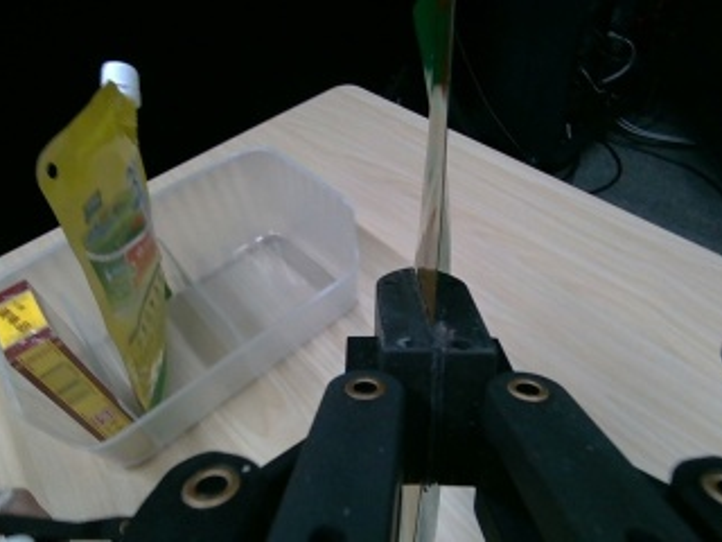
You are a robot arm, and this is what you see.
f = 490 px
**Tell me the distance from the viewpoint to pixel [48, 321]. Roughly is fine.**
26 cm

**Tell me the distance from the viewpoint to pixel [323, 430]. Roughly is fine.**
6 cm

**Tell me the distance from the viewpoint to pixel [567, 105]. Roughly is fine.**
137 cm

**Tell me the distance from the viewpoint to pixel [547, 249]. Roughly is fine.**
43 cm

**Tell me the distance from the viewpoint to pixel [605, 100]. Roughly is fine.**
153 cm

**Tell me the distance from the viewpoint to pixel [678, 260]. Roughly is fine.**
40 cm

